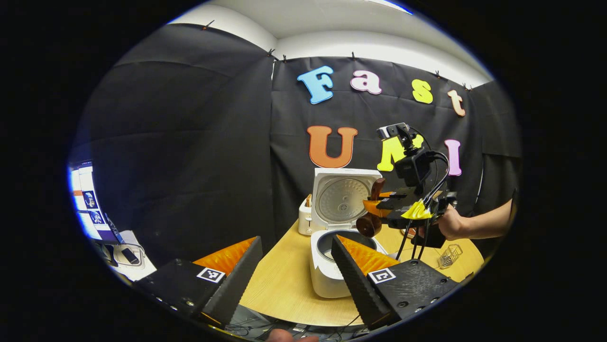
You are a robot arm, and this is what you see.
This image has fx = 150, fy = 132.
[request] Depth reading at the white toaster at x=305, y=218? Tell me briefly.
[reply] Roughly 0.639 m.
[request] Could you estimate how far the rice cooker at x=332, y=265 is from the camera? Tell me briefly.
[reply] That's 0.278 m.
[request] Say how far the white toaster at x=305, y=218 is from the wooden table at x=285, y=285. Tell me briefly.
[reply] About 0.347 m, straight-line.
[request] camera to pixel x=382, y=104 distance pls
Tell me briefly.
[reply] Around 0.786 m.
[request] Estimate how far pixel x=206, y=241 lies from the rice cooker at x=332, y=265 in the physical scene. Tell me briefly.
[reply] The distance is about 0.647 m.
[request] Give me the depth of the wooden table at x=285, y=285. Tell me briefly.
[reply] The camera is 0.337 m from the wooden table at x=285, y=285.
[request] Which is farther away in this picture, pixel x=363, y=145 or pixel x=262, y=260? Tell me briefly.
[reply] Pixel x=363, y=145 is more distant.
[request] Which sits further from the lens, pixel x=206, y=241 or pixel x=302, y=88? Tell me briefly.
[reply] The more distant is pixel x=302, y=88.
